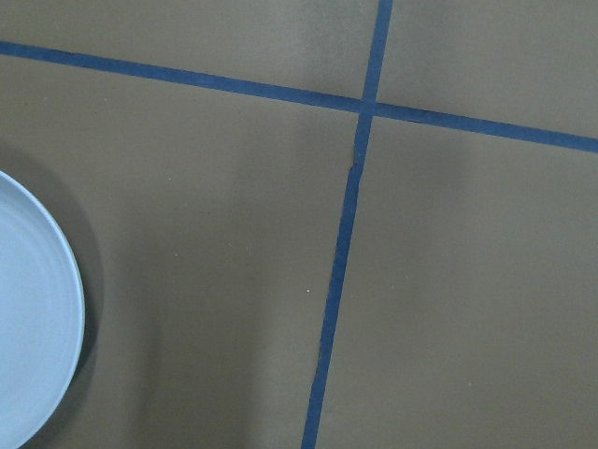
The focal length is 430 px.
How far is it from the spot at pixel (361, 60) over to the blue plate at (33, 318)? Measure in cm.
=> 30.8 centimetres
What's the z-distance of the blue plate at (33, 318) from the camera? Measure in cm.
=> 31.8 centimetres
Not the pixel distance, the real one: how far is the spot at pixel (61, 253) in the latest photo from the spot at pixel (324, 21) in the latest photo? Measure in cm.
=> 25.4 centimetres
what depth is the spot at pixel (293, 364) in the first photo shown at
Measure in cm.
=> 32.1 centimetres
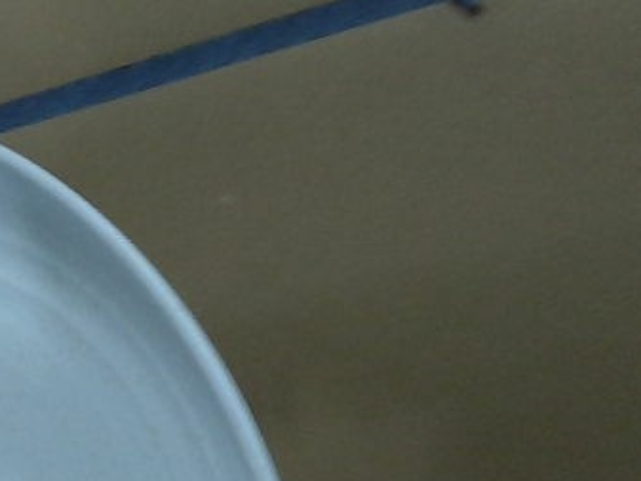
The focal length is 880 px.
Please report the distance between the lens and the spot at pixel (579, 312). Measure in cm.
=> 25.1 centimetres
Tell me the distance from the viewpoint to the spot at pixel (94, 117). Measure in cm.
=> 27.5 centimetres
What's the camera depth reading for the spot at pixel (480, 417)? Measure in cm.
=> 25.6 centimetres
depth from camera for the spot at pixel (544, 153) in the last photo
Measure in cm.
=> 25.1 centimetres
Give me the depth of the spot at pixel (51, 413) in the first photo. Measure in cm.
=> 30.2 centimetres
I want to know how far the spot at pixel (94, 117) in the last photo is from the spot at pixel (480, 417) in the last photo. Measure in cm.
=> 14.9 centimetres
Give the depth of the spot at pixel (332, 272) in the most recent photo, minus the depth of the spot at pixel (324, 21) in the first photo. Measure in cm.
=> -5.3 centimetres
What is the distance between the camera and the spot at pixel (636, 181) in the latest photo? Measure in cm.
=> 24.7 centimetres
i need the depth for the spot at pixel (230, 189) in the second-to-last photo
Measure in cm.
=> 32.0 centimetres
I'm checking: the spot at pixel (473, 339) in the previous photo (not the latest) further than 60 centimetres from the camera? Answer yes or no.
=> No
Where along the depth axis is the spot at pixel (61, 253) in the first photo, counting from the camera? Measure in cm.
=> 31.0 centimetres
